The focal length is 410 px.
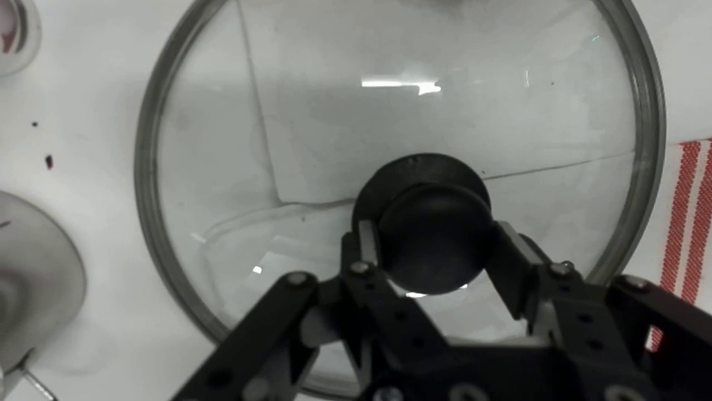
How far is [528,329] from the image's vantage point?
134mm

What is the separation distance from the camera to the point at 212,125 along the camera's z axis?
19.4cm

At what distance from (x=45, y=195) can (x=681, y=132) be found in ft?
1.05

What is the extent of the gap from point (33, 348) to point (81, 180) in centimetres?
7.8

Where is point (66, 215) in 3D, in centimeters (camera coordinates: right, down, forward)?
(-14.5, 0.6, 20.4)

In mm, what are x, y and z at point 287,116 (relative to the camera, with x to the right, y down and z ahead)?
(-33, -41, 194)

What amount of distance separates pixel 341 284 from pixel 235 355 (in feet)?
0.14

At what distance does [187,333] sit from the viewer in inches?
8.95

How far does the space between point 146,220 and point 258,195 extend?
0.187ft

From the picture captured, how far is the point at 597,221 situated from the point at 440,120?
0.11 m

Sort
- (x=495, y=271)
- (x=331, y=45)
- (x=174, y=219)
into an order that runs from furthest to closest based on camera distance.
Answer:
(x=174, y=219)
(x=331, y=45)
(x=495, y=271)

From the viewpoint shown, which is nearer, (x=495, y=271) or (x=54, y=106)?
(x=495, y=271)

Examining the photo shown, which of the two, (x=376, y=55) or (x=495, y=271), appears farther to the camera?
(x=376, y=55)

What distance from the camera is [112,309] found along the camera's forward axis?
221 millimetres

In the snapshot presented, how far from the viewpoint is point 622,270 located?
0.729ft

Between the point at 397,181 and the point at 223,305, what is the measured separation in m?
0.12

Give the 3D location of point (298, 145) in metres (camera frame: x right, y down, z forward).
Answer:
(-0.028, -0.028, 0.199)

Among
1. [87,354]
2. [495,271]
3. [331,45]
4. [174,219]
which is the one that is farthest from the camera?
[87,354]

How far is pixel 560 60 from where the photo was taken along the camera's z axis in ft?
0.64

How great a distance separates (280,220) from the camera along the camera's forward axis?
21.0 cm

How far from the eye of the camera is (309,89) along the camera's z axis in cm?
19.1

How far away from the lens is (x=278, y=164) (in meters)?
0.20

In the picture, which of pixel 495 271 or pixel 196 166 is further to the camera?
pixel 196 166
